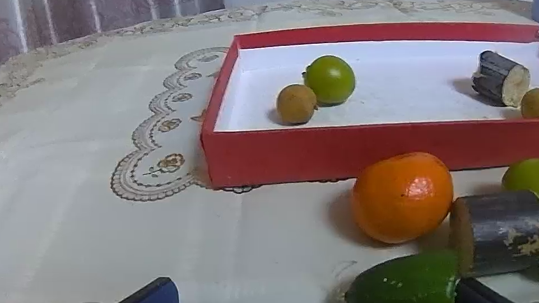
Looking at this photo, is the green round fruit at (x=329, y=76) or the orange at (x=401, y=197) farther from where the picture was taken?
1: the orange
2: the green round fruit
2
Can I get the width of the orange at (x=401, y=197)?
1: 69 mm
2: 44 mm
2
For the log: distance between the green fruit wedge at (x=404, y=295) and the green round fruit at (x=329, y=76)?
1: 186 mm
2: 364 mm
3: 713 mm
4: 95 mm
1
